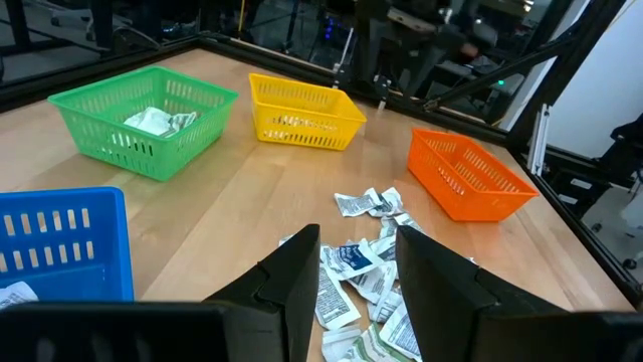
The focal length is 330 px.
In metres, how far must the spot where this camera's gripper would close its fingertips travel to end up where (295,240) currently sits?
0.026

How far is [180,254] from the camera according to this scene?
0.815 ft

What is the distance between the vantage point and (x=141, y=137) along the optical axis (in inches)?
11.05

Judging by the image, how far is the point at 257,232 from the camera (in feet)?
0.955

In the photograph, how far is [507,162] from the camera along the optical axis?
652 mm

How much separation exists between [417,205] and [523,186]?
0.147 metres

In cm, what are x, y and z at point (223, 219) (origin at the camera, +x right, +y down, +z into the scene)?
(-9.1, 3.1, 29.4)

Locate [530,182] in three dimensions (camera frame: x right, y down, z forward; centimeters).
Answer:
(38.2, -0.4, 59.7)

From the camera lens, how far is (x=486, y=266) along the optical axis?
348mm

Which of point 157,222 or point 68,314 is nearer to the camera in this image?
point 68,314

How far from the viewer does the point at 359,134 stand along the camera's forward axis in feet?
1.800

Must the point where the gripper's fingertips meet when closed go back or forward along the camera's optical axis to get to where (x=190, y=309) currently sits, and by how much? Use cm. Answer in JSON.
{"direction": "back", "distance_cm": 7.4}

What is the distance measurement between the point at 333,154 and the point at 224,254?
0.240 m

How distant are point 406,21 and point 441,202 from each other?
222 millimetres

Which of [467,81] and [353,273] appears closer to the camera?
[353,273]

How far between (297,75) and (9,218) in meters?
0.593

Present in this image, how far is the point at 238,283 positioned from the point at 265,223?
24.0 centimetres

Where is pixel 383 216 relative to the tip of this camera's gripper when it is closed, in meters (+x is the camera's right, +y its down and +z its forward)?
(0.056, 0.017, 0.256)

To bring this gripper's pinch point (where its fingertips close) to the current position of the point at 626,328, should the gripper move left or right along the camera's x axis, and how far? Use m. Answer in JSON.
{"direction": "right", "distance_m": 0.021}

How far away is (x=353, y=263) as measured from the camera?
277 mm

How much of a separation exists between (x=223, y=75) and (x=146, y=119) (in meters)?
0.271

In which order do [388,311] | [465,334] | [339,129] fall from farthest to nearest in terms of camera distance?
[339,129] > [388,311] > [465,334]

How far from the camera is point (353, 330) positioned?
23.6 centimetres

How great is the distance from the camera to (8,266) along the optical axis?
0.196 meters

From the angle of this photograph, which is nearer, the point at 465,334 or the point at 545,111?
the point at 465,334

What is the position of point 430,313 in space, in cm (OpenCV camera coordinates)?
(2.5, 3.0, 7.6)

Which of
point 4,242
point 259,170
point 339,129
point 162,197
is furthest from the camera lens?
point 339,129
